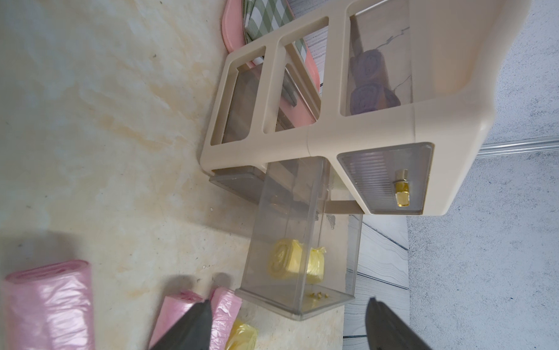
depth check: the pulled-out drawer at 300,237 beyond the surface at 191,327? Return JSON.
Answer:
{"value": true}
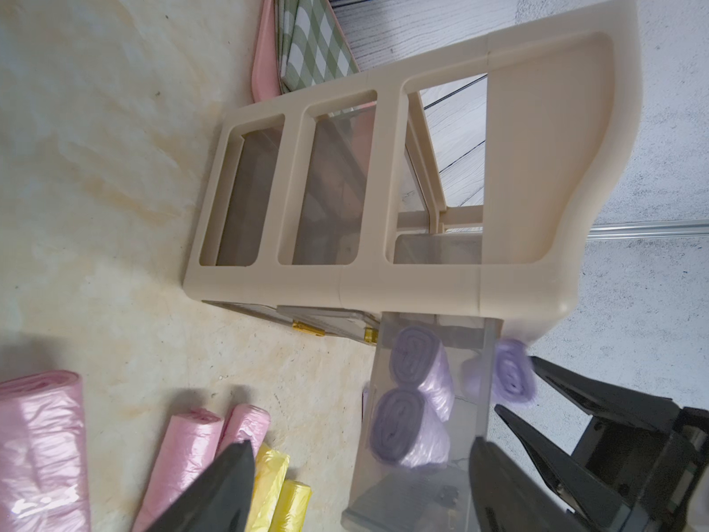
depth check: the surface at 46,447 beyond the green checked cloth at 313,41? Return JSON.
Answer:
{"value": false}
